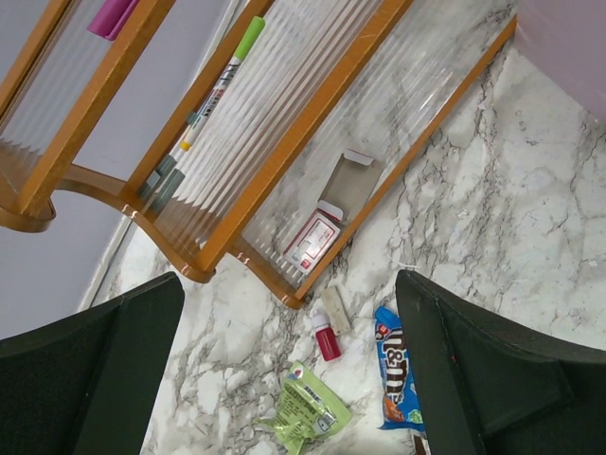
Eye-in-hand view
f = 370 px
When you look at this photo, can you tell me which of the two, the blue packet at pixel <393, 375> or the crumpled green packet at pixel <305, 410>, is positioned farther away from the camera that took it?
the crumpled green packet

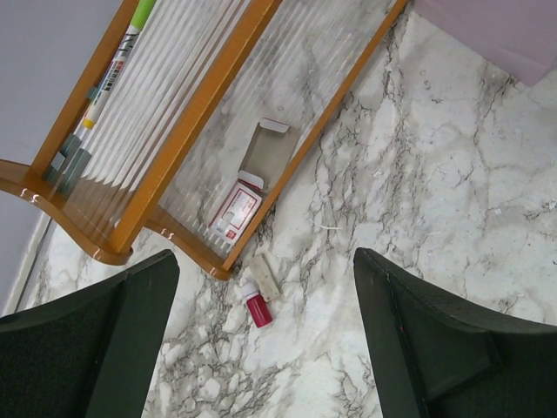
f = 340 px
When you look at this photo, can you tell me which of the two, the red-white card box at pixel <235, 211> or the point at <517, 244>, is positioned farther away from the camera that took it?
the red-white card box at pixel <235, 211>

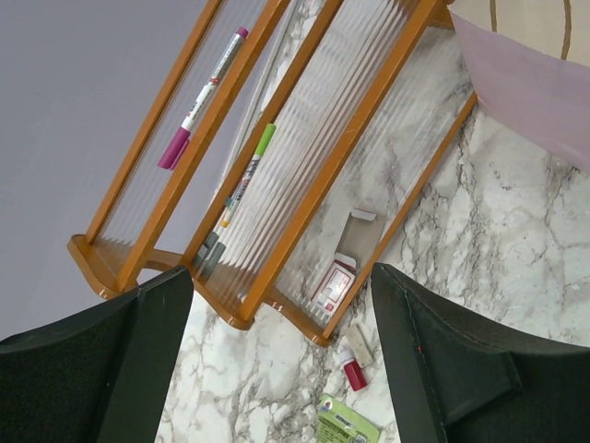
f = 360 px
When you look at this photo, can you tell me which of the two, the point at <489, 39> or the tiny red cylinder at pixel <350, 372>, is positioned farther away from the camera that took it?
the tiny red cylinder at pixel <350, 372>

